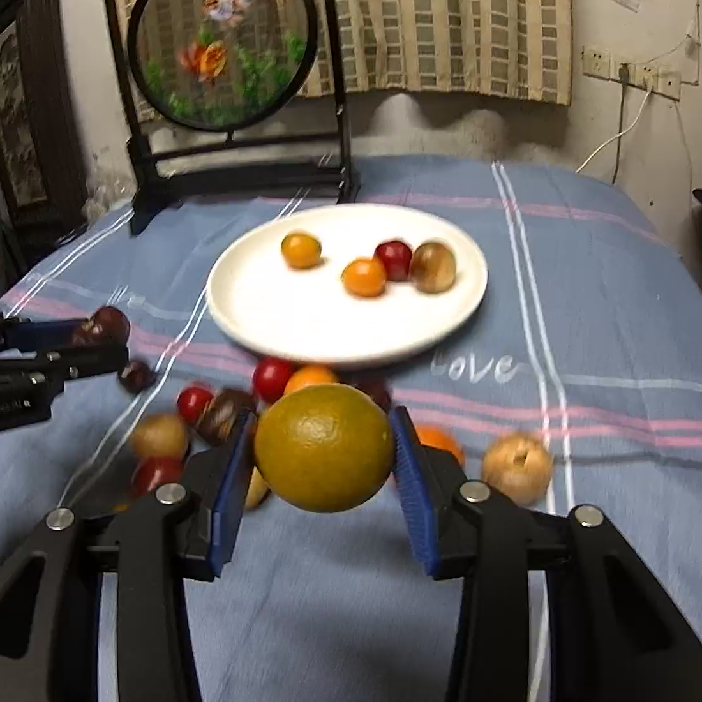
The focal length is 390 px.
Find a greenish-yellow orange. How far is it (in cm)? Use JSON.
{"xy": [324, 448], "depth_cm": 9.5}
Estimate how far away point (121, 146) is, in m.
1.328
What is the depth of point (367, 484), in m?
0.095
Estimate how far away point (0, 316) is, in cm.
17.6
